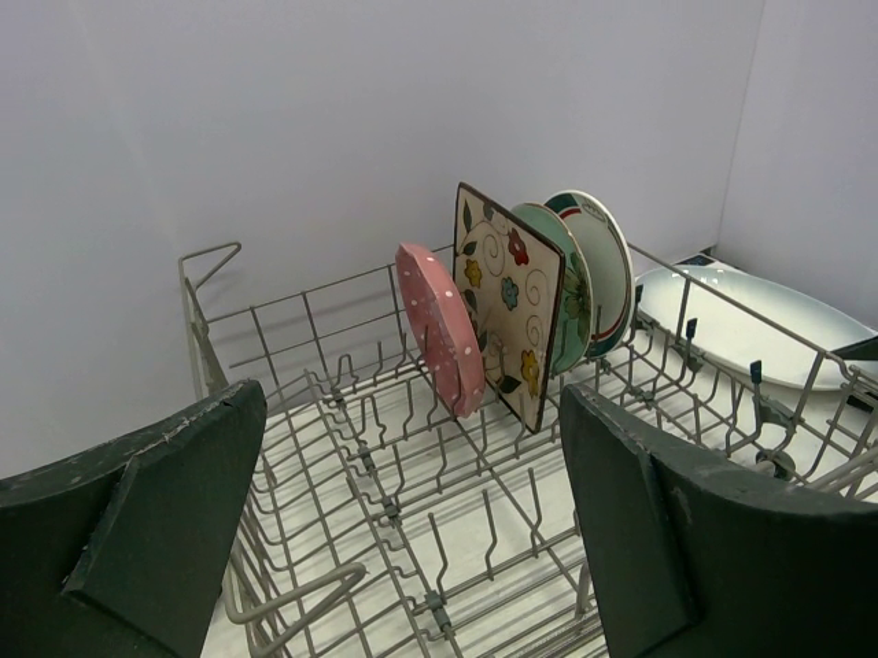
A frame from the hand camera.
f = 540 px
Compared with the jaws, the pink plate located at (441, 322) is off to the right.
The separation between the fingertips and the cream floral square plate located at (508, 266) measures 413 mm.
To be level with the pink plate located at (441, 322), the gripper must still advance 244 mm.
